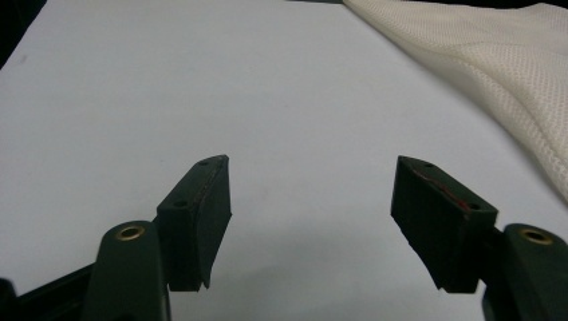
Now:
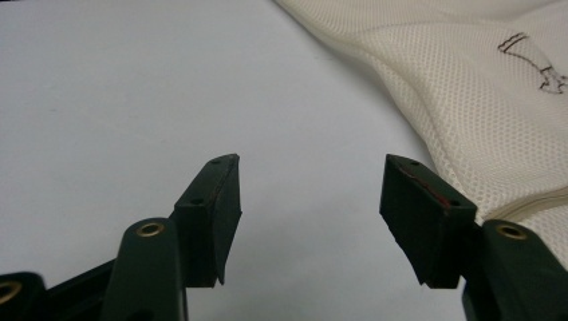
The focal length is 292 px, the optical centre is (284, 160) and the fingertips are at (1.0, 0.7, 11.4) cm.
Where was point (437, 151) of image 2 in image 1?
[548, 158]
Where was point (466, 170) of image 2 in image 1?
out of view
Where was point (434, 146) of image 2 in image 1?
[545, 153]
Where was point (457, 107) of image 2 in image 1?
[563, 116]
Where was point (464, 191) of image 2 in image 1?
out of view
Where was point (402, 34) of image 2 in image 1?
[501, 50]
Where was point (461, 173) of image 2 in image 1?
out of view
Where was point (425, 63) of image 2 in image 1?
[526, 75]
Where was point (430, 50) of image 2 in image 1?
[530, 65]
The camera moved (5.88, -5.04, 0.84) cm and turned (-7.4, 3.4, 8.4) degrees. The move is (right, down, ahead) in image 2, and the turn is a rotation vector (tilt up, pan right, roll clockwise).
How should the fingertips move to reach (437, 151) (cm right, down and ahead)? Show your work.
Match in image 1: (548, 158)
Lens distortion: small
Corrected for the turn = (548, 158) rotated by (7.4, -3.4, -8.4) degrees = (517, 85)
Parallax in x = 517 - 437 = 80 px
Pixels from centre = 517 - 284 = 233 px
Depth = (focal length · move right - pixels from centre · move ahead) / parallax = (292 · 5.88 - 233 · 0.84) / 80 = (1716.96 - 195.72) / 80 = 1521.24 / 80 = 19.0 cm
Right of the camera = (x - centre x) · depth / focal length = (437 - 284) · 19.0 / 292 = 10.0 cm
Down from the camera = (y - centre y) · depth / focal length = (151 - 160) · 19.0 / 292 = -0.6 cm
From the fingertips = (right, down, depth) - fingertips = (10.0, -0.6, 19.0) - (1.0, 0.7, 11.4) = (9.0, -1.3, 7.6) cm
Between the fingers? no
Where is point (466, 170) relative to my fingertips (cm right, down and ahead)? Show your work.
Match in image 1: out of view, so can't triangulate
Depth by eye ≈ 18.4 cm
Right of the camera = (x - centre x) · depth / focal length = (466 - 284) · 18.4 / 292 = 11.5 cm
Down from the camera = (y - centre y) · depth / focal length = (170 - 160) · 18.4 / 292 = 0.6 cm
From the fingertips = (right, down, depth) - fingertips = (11.5, 0.6, 18.4) - (1.0, 0.7, 11.4) = (10.5, -0.1, 7.0) cm
Between the fingers? no
